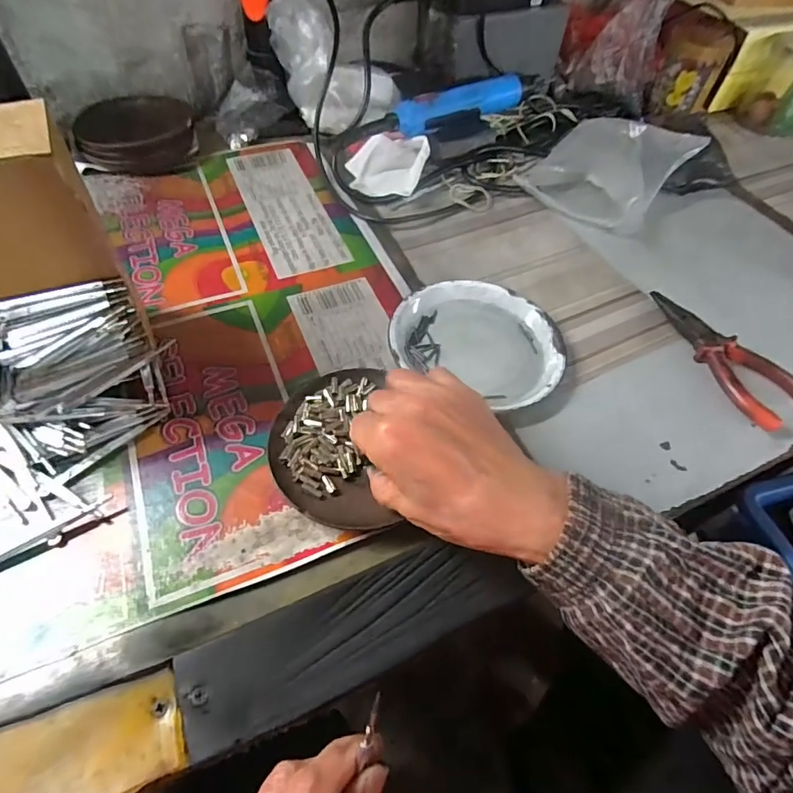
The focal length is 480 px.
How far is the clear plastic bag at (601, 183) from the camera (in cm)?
52.1
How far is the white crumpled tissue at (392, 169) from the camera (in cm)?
50.8
